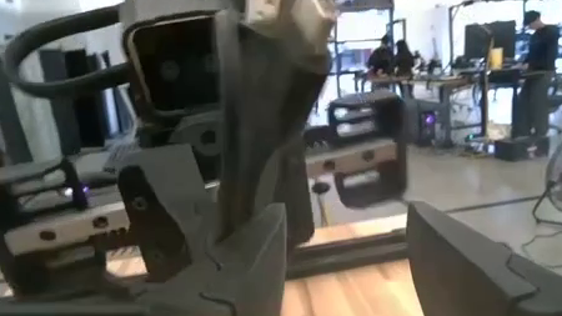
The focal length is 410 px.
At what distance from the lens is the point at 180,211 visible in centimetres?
15.6

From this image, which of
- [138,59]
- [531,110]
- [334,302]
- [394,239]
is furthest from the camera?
[531,110]

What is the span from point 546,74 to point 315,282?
14.607 ft

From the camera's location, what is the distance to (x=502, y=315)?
0.062 m

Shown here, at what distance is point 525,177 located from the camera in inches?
139.59

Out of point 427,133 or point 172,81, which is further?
point 427,133

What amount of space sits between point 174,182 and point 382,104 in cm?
10.0

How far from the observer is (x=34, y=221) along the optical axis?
0.554 feet

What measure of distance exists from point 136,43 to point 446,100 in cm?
513.0

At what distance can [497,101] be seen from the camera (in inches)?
174.00

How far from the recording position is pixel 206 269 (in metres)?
0.068

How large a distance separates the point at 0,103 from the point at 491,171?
5.269 meters

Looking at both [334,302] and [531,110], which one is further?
[531,110]

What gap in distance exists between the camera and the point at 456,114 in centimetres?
486.1

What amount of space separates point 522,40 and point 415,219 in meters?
4.845

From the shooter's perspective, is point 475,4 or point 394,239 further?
point 475,4

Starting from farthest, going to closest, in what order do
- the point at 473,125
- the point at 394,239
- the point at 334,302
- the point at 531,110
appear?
the point at 473,125
the point at 531,110
the point at 394,239
the point at 334,302

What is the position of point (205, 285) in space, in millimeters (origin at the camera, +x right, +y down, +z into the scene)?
(-11, 19, 63)

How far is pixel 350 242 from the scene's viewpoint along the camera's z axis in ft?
2.398

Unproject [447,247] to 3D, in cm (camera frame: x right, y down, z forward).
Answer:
(3.4, 1.8, 8.0)

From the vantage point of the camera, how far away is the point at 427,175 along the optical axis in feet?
12.997

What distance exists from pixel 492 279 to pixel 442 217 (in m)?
0.028

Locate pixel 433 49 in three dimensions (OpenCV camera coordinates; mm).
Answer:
(1980, -1404, 5060)
